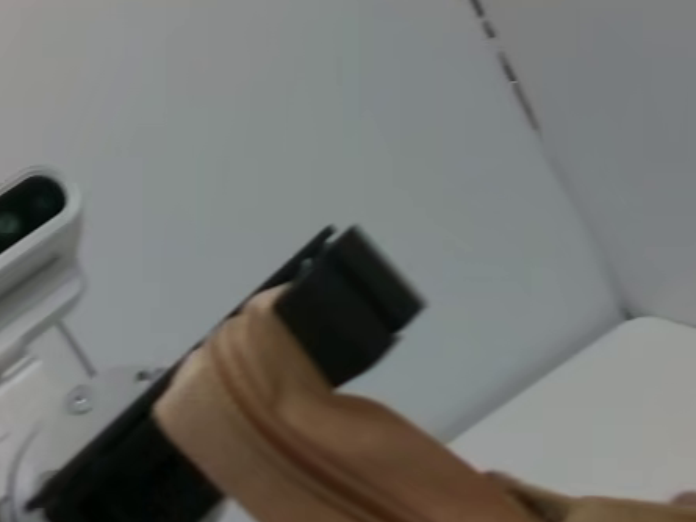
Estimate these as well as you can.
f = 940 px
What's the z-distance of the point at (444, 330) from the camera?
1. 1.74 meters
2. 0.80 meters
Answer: 2
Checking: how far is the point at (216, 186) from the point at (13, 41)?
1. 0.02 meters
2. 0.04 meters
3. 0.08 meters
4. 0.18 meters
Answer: 4
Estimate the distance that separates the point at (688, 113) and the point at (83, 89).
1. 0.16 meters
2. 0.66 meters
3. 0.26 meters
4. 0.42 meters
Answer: 4
